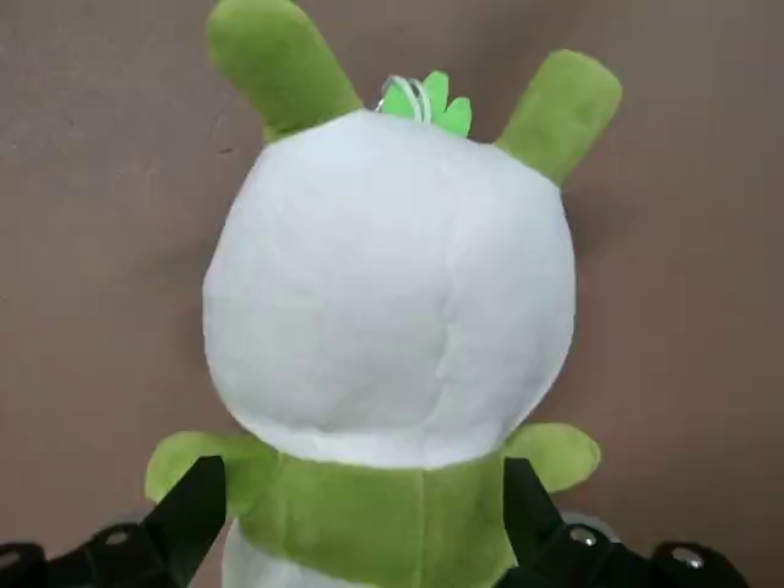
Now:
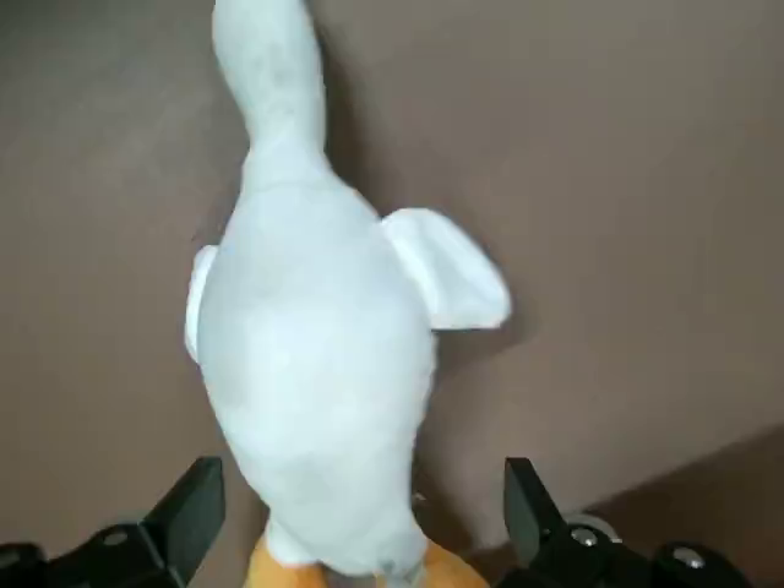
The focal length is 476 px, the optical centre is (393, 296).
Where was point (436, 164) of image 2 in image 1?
out of view
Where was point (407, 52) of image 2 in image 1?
out of view
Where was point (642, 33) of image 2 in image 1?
[157, 100]
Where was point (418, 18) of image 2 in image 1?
out of view
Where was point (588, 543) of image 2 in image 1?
on the gripper
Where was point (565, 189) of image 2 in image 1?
[44, 264]
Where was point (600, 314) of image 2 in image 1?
[77, 421]
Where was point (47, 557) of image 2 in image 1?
on the gripper
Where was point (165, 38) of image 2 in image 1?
out of view
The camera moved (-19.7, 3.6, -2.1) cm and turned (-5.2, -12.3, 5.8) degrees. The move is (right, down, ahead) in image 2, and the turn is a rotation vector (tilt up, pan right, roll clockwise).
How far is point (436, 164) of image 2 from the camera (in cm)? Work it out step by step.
In image 1: out of view, so can't triangulate
Depth ≈ 25.3 cm
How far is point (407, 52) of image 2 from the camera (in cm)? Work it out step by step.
In image 1: out of view, so can't triangulate
Depth ≈ 24.9 cm
